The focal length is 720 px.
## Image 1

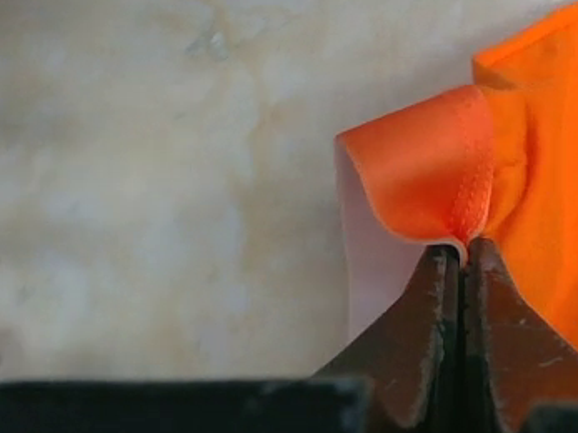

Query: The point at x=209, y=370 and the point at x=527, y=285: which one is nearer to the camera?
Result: The point at x=527, y=285
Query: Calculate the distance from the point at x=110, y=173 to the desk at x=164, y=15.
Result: Roughly 5.0 centimeters
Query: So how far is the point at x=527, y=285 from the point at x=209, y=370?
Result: Roughly 10.1 centimeters
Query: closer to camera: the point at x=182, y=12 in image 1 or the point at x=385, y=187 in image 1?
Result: The point at x=385, y=187 in image 1
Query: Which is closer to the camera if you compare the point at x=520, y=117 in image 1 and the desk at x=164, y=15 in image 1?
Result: The point at x=520, y=117 in image 1
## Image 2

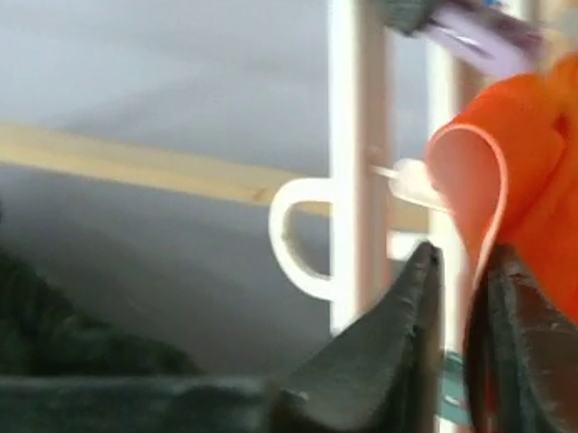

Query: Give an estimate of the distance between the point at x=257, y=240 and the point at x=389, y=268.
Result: Roughly 47.4 centimeters
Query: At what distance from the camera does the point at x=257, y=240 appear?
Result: Roughly 71.9 centimeters
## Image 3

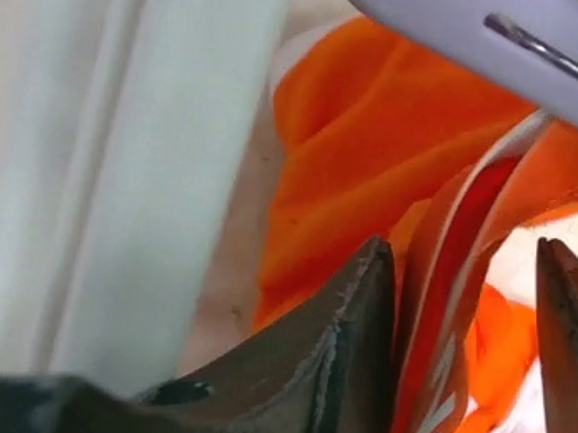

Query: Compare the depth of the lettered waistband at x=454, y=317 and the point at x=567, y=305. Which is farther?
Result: The lettered waistband at x=454, y=317
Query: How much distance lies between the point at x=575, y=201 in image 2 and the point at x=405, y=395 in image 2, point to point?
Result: Roughly 8.2 centimeters
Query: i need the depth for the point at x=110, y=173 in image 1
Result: Roughly 23.3 centimeters
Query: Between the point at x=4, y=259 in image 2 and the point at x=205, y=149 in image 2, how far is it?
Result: Roughly 19.0 centimeters
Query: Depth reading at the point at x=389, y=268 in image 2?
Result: Roughly 25.0 centimeters
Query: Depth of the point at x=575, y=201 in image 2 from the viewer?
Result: Roughly 14.1 centimeters
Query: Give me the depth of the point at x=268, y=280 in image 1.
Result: Roughly 22.5 centimeters
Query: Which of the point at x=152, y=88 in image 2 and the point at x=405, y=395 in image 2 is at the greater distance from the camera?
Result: The point at x=152, y=88 in image 2
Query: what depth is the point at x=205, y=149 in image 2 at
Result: Roughly 69.1 centimeters
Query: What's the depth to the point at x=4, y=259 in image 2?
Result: Roughly 58.2 centimeters
